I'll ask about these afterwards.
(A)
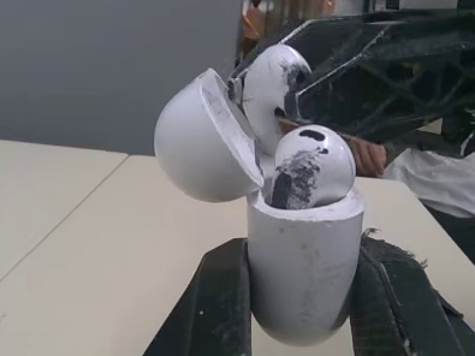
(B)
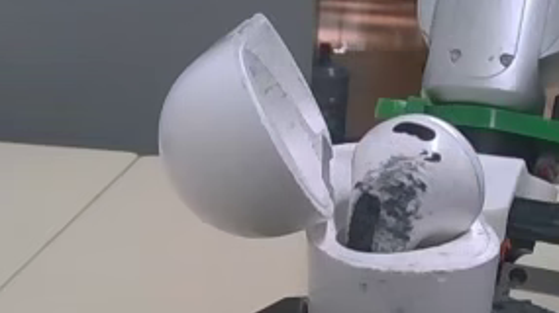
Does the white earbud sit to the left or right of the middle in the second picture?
right
